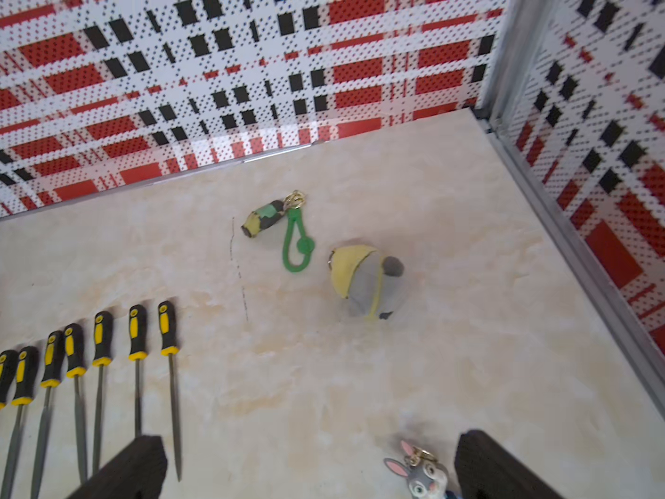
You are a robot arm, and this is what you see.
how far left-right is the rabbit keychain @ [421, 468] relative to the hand Right by 88 mm.
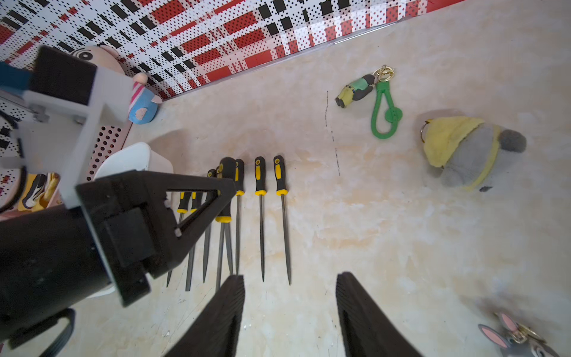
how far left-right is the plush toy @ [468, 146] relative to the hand Right by 173 mm.
